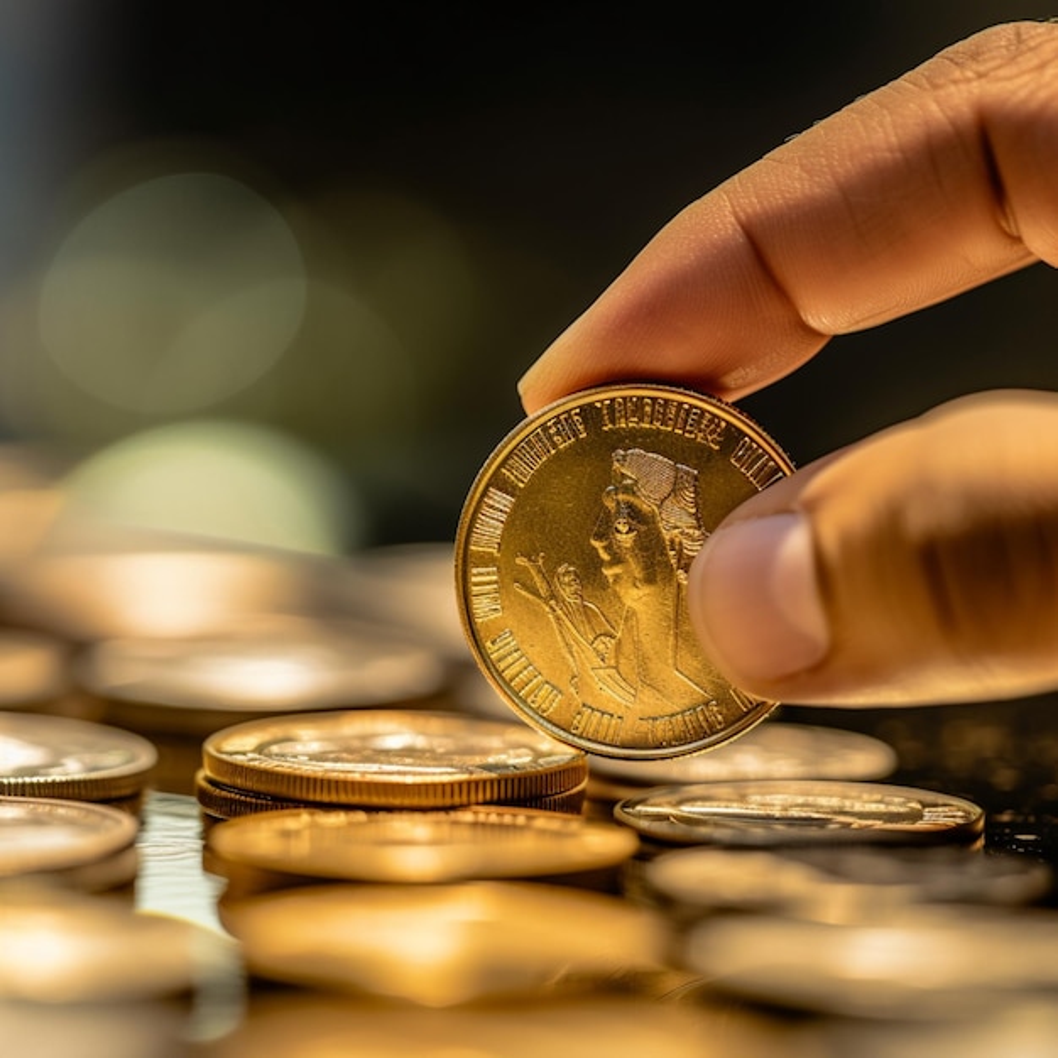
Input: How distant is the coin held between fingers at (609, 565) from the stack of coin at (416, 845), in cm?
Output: Close to 2.5 cm.
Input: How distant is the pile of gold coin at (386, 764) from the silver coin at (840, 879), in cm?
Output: Close to 3.7 cm.
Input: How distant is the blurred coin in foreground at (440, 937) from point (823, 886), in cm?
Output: Close to 2.7 cm.
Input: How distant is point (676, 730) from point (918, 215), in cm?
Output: Close to 4.4 cm.
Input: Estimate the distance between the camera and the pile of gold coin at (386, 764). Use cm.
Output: About 16.9 cm.
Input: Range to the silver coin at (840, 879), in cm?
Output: Roughly 14.9 cm.
